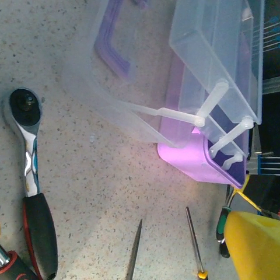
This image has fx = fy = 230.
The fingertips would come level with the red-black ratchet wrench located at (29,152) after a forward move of 82 millimetres.
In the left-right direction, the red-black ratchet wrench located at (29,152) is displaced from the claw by 63 millimetres left.
